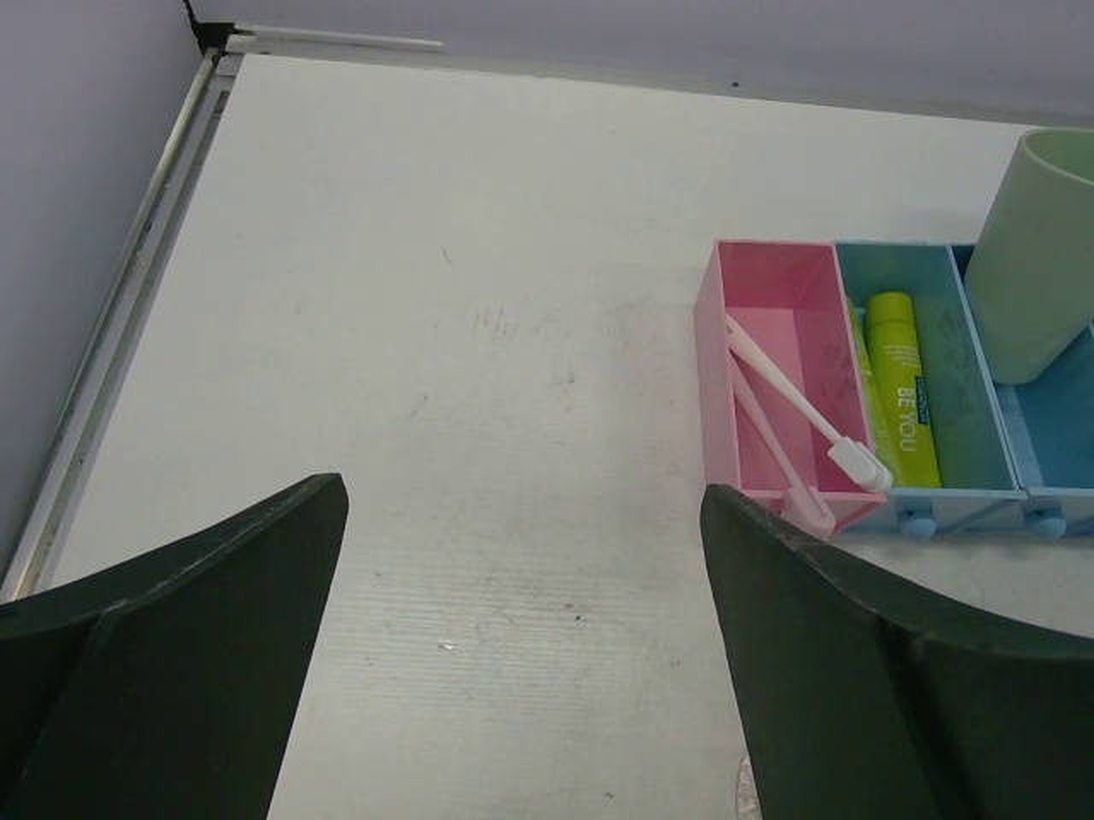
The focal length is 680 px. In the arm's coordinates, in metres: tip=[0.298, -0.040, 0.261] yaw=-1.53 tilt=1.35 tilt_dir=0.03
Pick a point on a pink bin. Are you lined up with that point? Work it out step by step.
Pink bin: at (780, 289)
Going straight down, the gripper lands at: (510, 650)
Offset right in the picture ≈ 0.170 m
Offset up in the picture ≈ 0.227 m
Picture right, in the arm's axes = (cos(yaw), sin(yaw)) = (cos(-1.53), sin(-1.53)) = (0.041, -0.999)
Picture up, in the arm's axes = (-sin(yaw), cos(yaw)) = (0.999, 0.041)
Move = offset right × picture right + offset up × picture up = 0.170 × (0.041, -0.999) + 0.227 × (0.999, 0.041) = (0.234, -0.161) m
Goal = tip + move = (0.298, -0.040) + (0.234, -0.161) = (0.532, -0.201) m
Length of the move = √(0.234² + (-0.161)²) = 0.284 m
Lined up (within 0.02 m)? 0.284 ≥ 0.02, so no
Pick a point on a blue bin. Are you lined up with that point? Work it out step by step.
Blue bin: at (982, 487)
Going straight down, the gripper lands at: (510, 650)
Offset right in the picture ≈ 0.259 m
Offset up in the picture ≈ 0.084 m
Picture right, in the arm's axes = (cos(yaw), sin(yaw)) = (cos(-1.53), sin(-1.53)) = (0.041, -0.999)
Picture up, in the arm's axes = (-sin(yaw), cos(yaw)) = (0.999, 0.041)
Move = offset right × picture right + offset up × picture up = 0.259 × (0.041, -0.999) + 0.084 × (0.999, 0.041) = (0.095, -0.255) m
Goal = tip + move = (0.298, -0.040) + (0.095, -0.255) = (0.393, -0.295) m
Length of the move = √(0.095² + (-0.255)²) = 0.272 m
Lined up (within 0.02 m)? 0.272 ≥ 0.02, so no
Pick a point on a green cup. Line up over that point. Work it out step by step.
Green cup: at (1031, 269)
Going straight down, the gripper lands at: (510, 650)
Offset right in the picture ≈ 0.270 m
Offset up in the picture ≈ 0.183 m
Picture right, in the arm's axes = (cos(yaw), sin(yaw)) = (cos(-1.53), sin(-1.53)) = (0.041, -0.999)
Picture up, in the arm's axes = (-sin(yaw), cos(yaw)) = (0.999, 0.041)
Move = offset right × picture right + offset up × picture up = 0.270 × (0.041, -0.999) + 0.183 × (0.999, 0.041) = (0.194, -0.262) m
Goal = tip + move = (0.298, -0.040) + (0.194, -0.262) = (0.492, -0.302) m
Length of the move = √(0.194² + (-0.262)²) = 0.326 m
Lined up already (within 0.02 m)? 0.326 ≥ 0.02, so no
